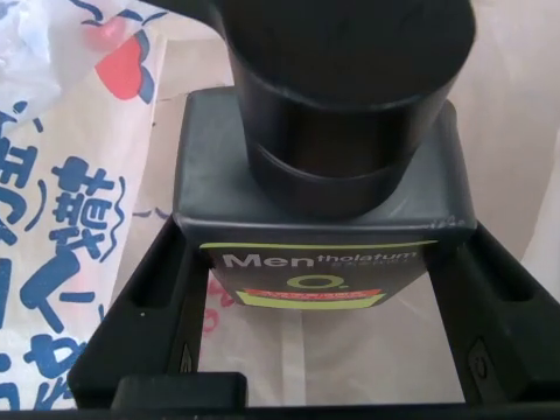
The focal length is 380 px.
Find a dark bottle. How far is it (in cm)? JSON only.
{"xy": [321, 184], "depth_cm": 6.3}
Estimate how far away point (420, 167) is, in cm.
8.0
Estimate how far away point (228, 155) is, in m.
0.082
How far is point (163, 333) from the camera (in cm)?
7.3
